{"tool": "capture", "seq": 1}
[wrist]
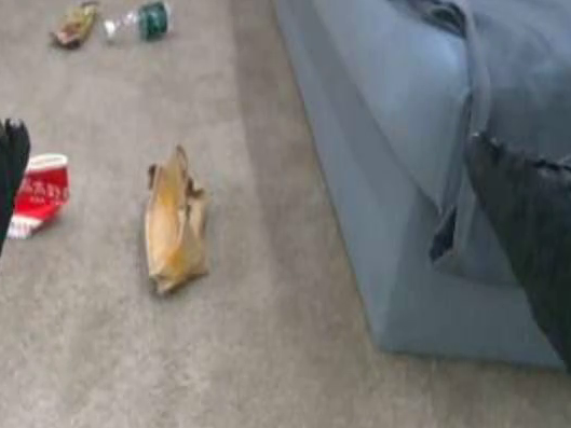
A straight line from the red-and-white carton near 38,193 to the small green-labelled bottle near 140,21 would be 58 cm long.
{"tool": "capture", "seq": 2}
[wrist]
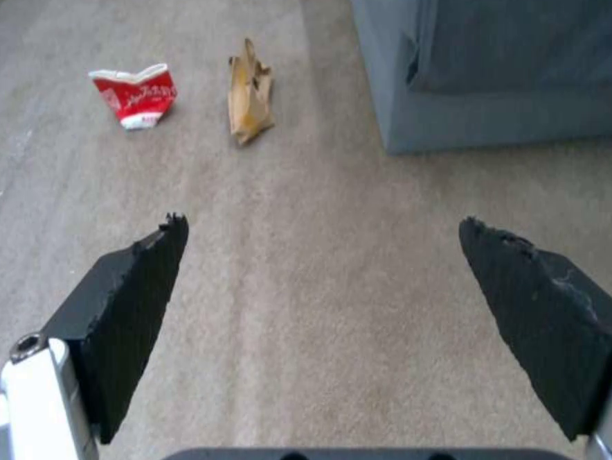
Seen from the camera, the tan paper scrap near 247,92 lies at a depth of 61 cm.
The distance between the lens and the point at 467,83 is 43 cm.
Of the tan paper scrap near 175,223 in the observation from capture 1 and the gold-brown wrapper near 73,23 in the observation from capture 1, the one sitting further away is the gold-brown wrapper.
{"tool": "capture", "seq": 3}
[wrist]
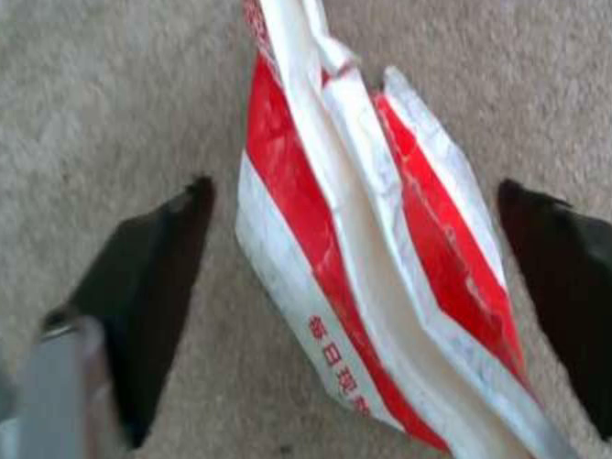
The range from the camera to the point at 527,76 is 18 cm.
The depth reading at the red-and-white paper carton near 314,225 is 14 cm.
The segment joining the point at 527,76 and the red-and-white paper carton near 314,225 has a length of 11 cm.
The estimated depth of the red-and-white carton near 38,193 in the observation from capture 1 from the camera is 68 cm.
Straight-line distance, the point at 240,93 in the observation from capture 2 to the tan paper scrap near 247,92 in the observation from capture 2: 4 cm.
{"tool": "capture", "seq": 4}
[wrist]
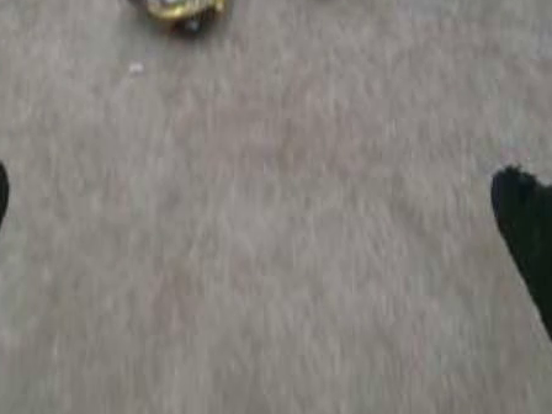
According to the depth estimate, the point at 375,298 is 30 cm from the camera.
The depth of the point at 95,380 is 28 cm.
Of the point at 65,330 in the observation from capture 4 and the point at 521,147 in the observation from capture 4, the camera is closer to the point at 65,330 in the observation from capture 4.
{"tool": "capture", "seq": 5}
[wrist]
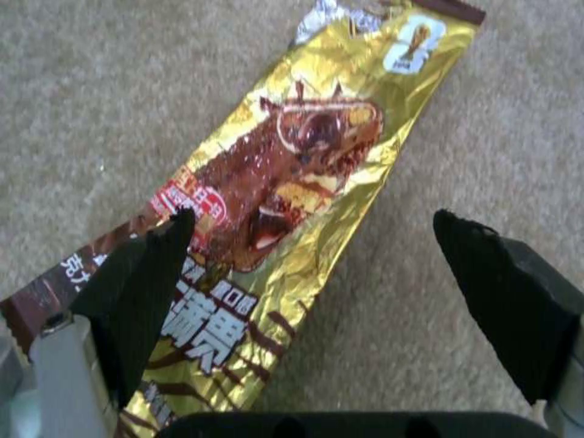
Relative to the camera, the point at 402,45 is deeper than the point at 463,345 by 2 cm.
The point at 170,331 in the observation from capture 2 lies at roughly 46 cm from the camera.
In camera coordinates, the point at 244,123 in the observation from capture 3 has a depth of 17 cm.
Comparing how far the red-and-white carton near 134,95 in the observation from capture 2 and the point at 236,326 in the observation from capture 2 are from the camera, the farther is the red-and-white carton near 134,95 in the observation from capture 2.
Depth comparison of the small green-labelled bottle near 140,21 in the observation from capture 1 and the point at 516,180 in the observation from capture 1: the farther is the small green-labelled bottle near 140,21 in the observation from capture 1.
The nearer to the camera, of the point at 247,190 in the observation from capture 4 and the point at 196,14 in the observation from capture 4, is the point at 247,190 in the observation from capture 4.
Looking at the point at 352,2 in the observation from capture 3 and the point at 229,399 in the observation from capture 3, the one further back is the point at 352,2 in the observation from capture 3.
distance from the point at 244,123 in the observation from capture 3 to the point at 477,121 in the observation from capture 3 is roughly 9 cm
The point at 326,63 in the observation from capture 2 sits 75 cm from the camera.
